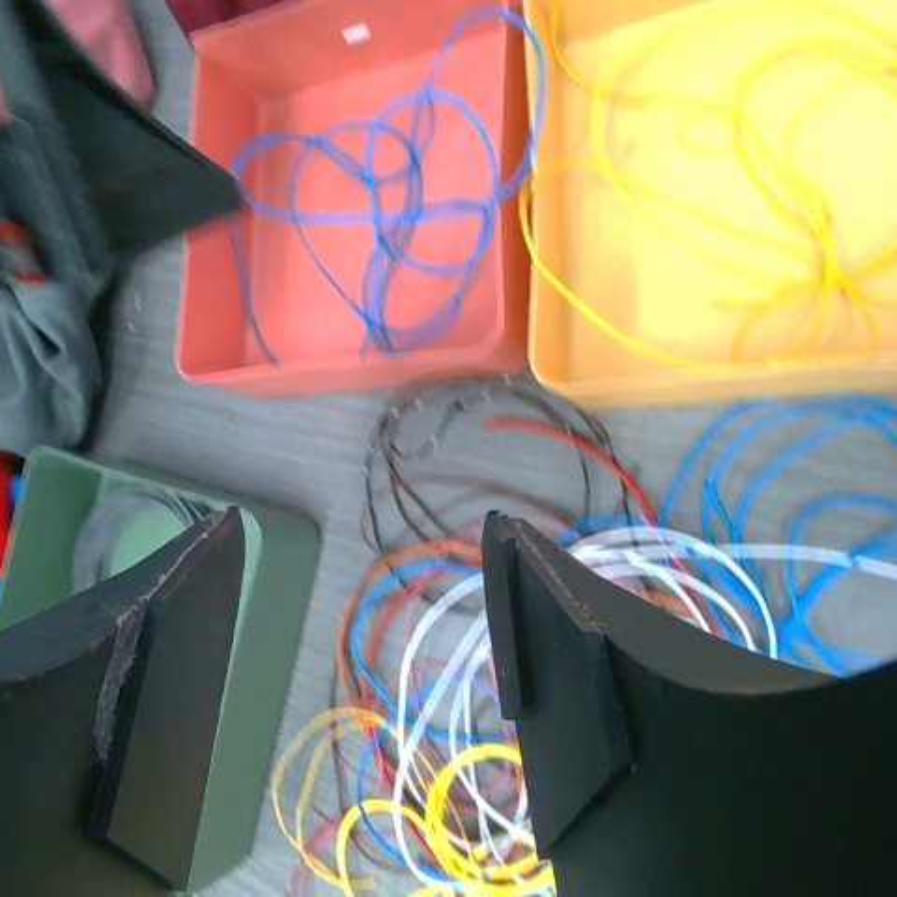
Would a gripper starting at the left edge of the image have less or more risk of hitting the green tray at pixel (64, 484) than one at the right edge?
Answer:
More
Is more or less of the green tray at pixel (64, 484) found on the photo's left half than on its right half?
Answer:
More
